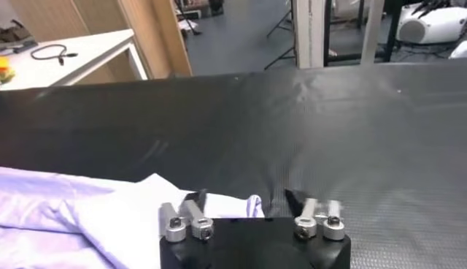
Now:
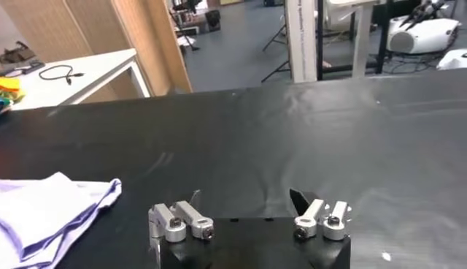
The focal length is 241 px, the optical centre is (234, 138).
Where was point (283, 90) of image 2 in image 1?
[291, 75]
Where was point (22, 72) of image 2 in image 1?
[14, 51]
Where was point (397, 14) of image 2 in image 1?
[408, 2]
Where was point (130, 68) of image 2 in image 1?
[127, 50]
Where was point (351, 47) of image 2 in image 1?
[358, 35]
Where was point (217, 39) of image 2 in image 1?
[220, 23]
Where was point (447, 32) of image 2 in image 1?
[461, 21]
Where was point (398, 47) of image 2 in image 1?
[407, 37]
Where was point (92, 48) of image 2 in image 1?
[89, 28]
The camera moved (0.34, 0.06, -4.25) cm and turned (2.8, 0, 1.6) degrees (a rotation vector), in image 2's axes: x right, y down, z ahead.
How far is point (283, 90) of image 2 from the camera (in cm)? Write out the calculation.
In image 1: (291, 75)
Lens distortion: small
Corrected for the turn = (291, 75) rotated by (-2.8, 0, -1.6) degrees = (289, 86)
Shift in x = 289 − 283 = 6 px, too small to triangulate
Depth by eye ≈ 52.3 cm
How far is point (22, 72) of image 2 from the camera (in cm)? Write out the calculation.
In image 1: (14, 51)
Lens distortion: small
Corrected for the turn = (14, 51) rotated by (-2.8, 0, -1.6) degrees = (15, 70)
Shift in x = 15 − 22 = -7 px, too small to triangulate
Depth by eye ≈ 124.1 cm
